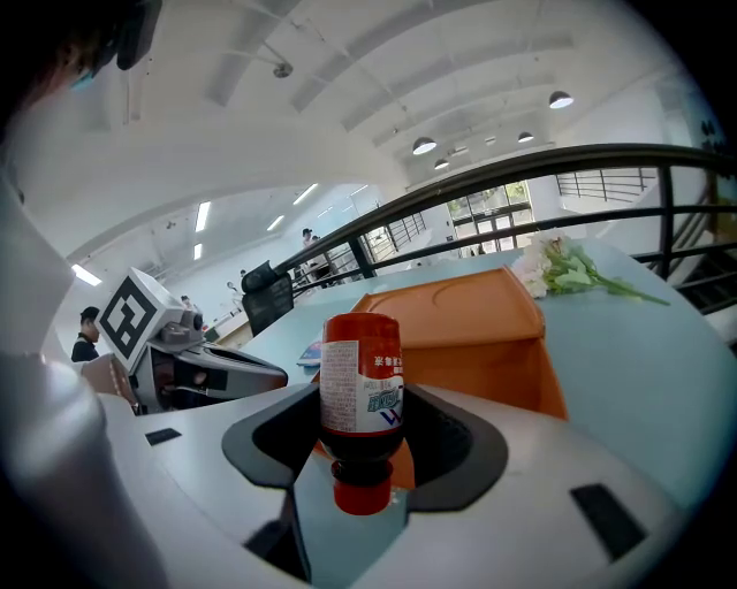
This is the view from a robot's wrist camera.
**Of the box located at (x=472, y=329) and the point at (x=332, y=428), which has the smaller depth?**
the point at (x=332, y=428)

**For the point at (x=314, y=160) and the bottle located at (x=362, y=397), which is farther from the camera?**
the point at (x=314, y=160)

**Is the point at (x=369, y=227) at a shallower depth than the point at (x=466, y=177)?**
no

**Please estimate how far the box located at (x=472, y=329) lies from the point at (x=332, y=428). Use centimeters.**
14.6cm

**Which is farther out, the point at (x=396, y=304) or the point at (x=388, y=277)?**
the point at (x=388, y=277)

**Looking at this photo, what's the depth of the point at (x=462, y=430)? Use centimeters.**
4.5cm

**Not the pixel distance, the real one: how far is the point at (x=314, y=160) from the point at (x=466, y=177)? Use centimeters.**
339.2cm

